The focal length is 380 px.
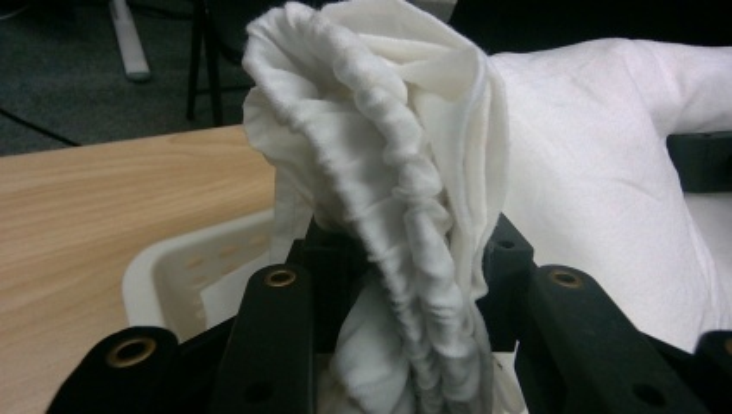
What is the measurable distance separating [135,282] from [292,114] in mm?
111

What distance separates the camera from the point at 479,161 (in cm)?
6.8

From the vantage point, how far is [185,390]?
60mm

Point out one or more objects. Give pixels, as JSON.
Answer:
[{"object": "white cloth", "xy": [553, 173]}]

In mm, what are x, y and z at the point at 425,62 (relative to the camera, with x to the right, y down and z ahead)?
(12, -28, 72)

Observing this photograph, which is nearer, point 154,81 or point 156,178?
point 156,178

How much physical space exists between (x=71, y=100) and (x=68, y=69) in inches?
6.47

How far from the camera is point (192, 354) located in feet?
0.21

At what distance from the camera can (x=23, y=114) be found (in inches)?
40.88

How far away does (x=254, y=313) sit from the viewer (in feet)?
0.21

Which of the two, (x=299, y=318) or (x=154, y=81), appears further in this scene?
(x=154, y=81)

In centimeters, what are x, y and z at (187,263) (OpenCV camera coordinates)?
(-7.8, 2.5, 16.5)

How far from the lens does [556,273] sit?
0.07m

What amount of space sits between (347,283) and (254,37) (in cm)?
5.6

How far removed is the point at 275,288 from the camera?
0.07 m

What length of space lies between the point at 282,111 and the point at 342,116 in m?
0.01

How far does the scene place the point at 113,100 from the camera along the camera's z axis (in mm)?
1151

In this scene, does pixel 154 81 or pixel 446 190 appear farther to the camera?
pixel 154 81
